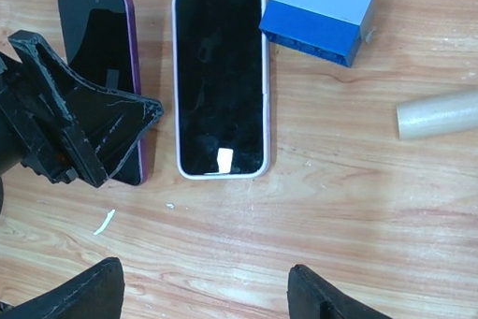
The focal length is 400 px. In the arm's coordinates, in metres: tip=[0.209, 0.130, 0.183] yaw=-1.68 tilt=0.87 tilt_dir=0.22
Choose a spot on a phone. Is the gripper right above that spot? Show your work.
Phone: pixel (222, 95)
Going straight down, the gripper lands at: (293, 227)
Error right in the image ≈ -0.052 m
Error up in the image ≈ 0.101 m
Image right, in the arm's axes = (cos(yaw), sin(yaw)) = (cos(-1.68), sin(-1.68)) = (-0.109, -0.994)
Image up, in the arm's axes = (-sin(yaw), cos(yaw)) = (0.994, -0.109)
Move = error right × image right + error up × image up = -0.052 × (-0.109, -0.994) + 0.101 × (0.994, -0.109) = (0.106, 0.041) m
New position = tip + move = (0.209, 0.130) + (0.106, 0.041) = (0.315, 0.171) m
Distance to move = √(0.106² + 0.041²) = 0.114 m
Lined up (within 0.02 m)? 0.114 ≥ 0.02, so no
